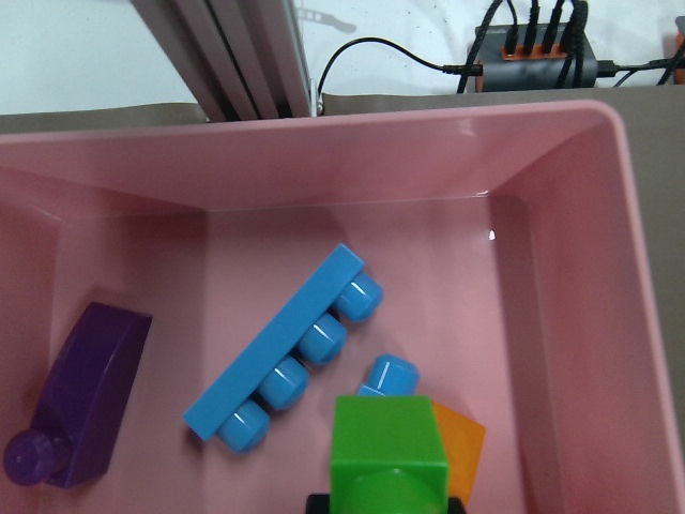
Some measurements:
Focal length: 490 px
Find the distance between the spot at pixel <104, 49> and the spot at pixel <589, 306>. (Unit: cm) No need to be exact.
48 centimeters
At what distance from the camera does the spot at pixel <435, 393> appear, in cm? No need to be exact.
29 centimeters
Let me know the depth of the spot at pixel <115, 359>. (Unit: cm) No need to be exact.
28 centimeters
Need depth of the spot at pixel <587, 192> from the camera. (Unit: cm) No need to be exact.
24 centimeters
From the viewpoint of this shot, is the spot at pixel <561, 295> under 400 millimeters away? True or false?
true
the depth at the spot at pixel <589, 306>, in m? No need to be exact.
0.24 meters
